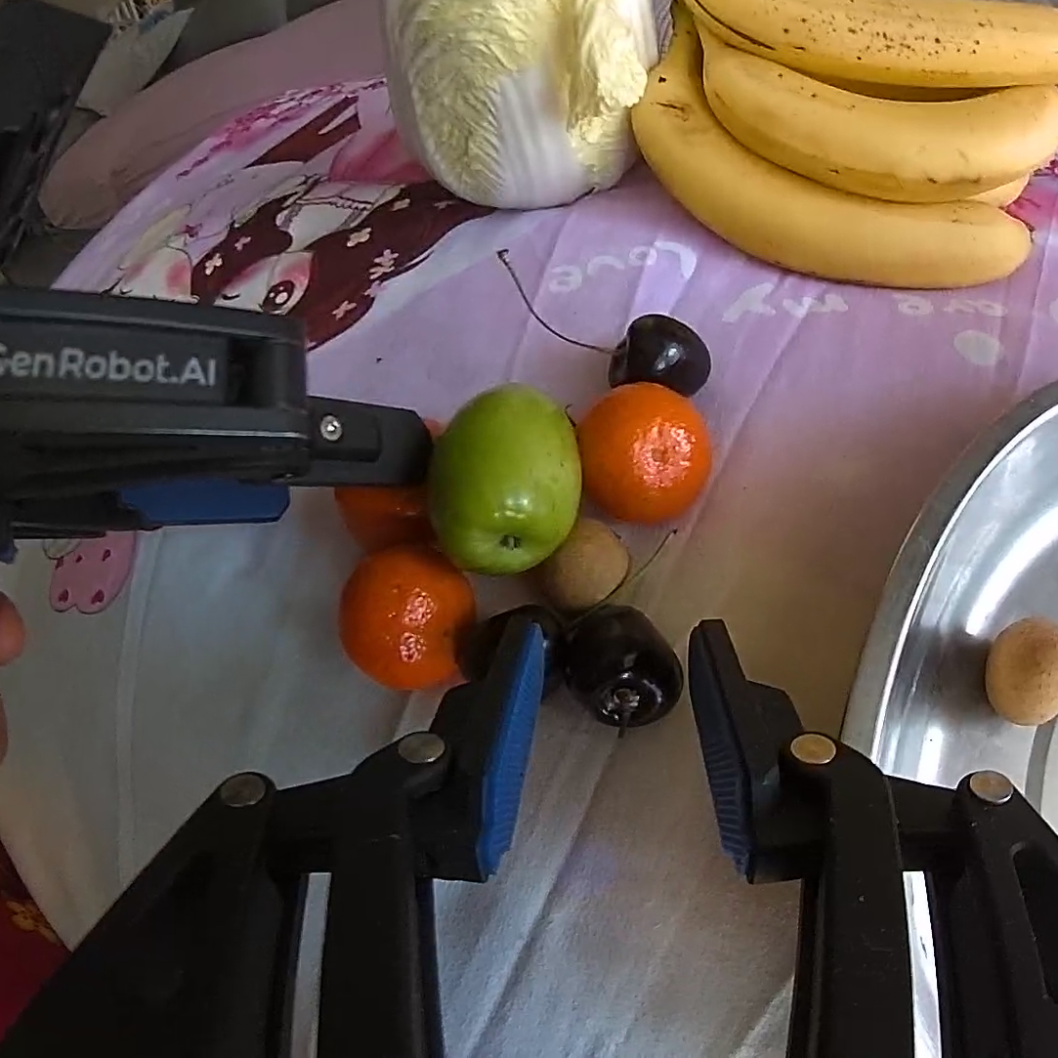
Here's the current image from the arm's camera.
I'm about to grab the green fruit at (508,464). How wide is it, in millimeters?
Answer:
roughly 35 millimeters
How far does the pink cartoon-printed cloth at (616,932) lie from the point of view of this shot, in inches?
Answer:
roughly 4 inches
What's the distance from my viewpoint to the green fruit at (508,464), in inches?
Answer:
roughly 5 inches
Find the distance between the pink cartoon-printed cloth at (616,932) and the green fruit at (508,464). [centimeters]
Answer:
roughly 11 centimeters
